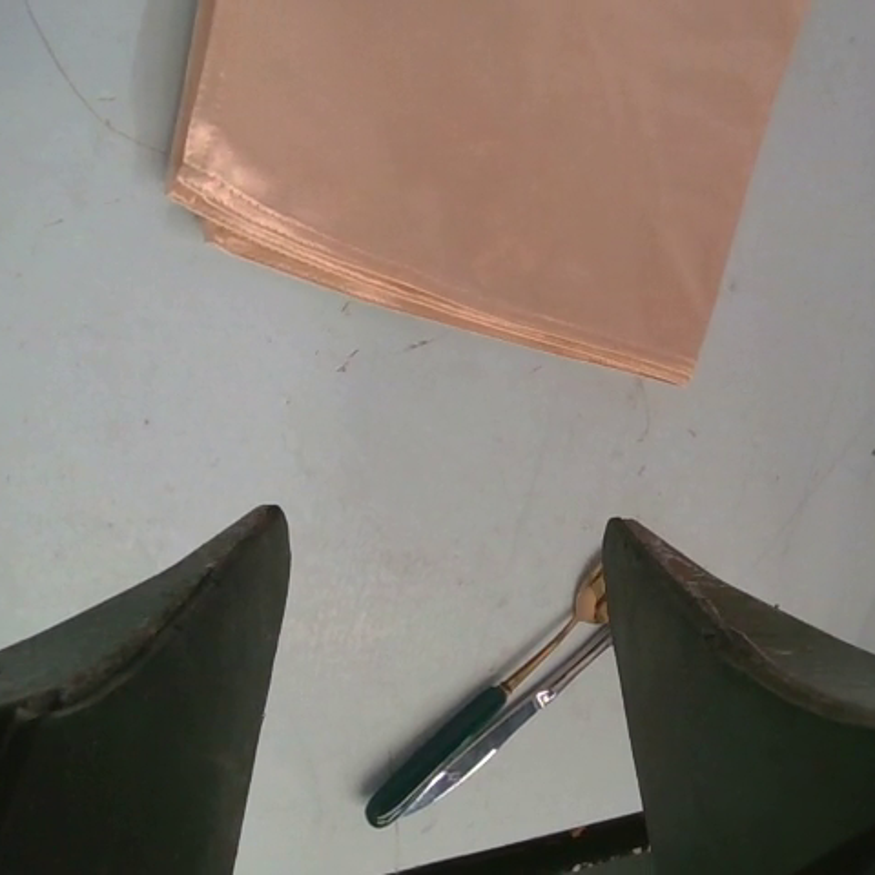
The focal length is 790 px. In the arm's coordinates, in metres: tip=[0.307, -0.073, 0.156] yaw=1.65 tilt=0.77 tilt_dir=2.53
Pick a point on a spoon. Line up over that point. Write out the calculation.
Spoon: at (589, 611)
Where the gripper would land: (219, 379)
Error right in the picture ≈ 0.178 m
Error up in the picture ≈ -0.146 m
Picture right, in the arm's axes = (cos(yaw), sin(yaw)) = (cos(1.65), sin(1.65)) = (-0.079, 0.997)
Picture up, in the arm's axes = (-sin(yaw), cos(yaw)) = (-0.997, -0.079)
Move = error right × picture right + error up × picture up = 0.178 × (-0.079, 0.997) + (-0.146) × (-0.997, -0.079) = (0.132, 0.189) m
Target = tip + move = (0.307, -0.073) + (0.132, 0.189) = (0.439, 0.116) m
Distance to move = √(0.132² + 0.189²) = 0.231 m
Lined up already (within 0.02 m)? 0.231 ≥ 0.02, so no
